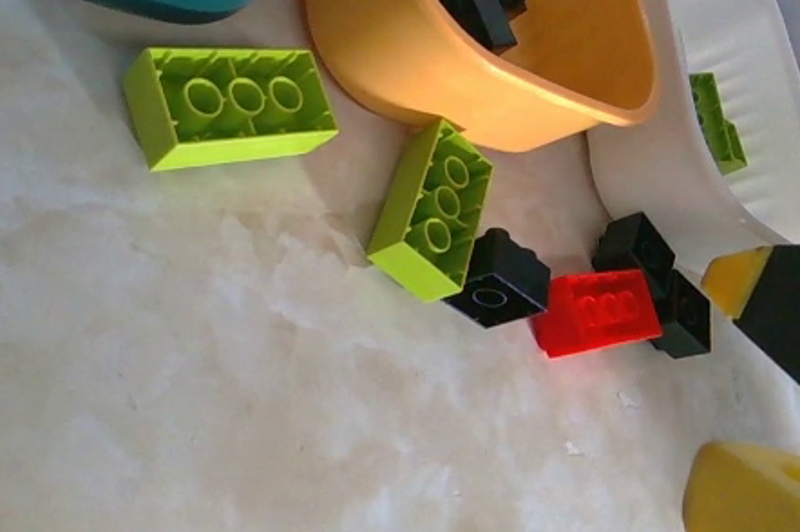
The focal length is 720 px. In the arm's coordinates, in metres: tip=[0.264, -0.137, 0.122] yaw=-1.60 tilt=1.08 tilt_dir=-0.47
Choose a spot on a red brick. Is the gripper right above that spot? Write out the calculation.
Red brick: pixel (600, 312)
Going straight down, the gripper lands at: (49, 516)
Gap right in the picture: about 0.208 m
Gap up in the picture: about 0.088 m
Picture right, in the arm's axes = (cos(yaw), sin(yaw)) = (cos(-1.60), sin(-1.60)) = (-0.029, -1.000)
Picture up, in the arm's axes = (-sin(yaw), cos(yaw)) = (1.000, -0.029)
Move = gap right * picture right + gap up * picture up = 0.208 * (-0.029, -1.000) + 0.088 * (1.000, -0.029) = (0.082, -0.211) m
New position = tip + move = (0.264, -0.137) + (0.082, -0.211) = (0.346, -0.348) m
Distance to move = sqrt(0.082^2 + (-0.211)^2) = 0.226 m
Lined up (within 0.02 m)? 0.226 >= 0.02, so no
